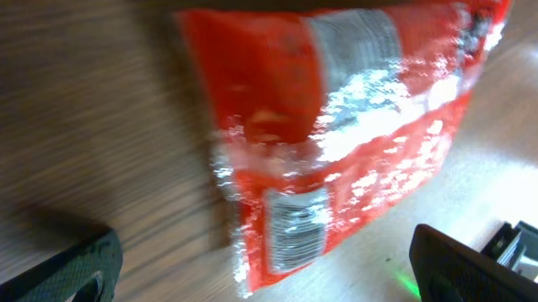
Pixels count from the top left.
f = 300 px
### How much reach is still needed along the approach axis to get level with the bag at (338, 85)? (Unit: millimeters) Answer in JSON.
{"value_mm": 15}

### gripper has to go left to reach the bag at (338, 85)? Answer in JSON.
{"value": false}

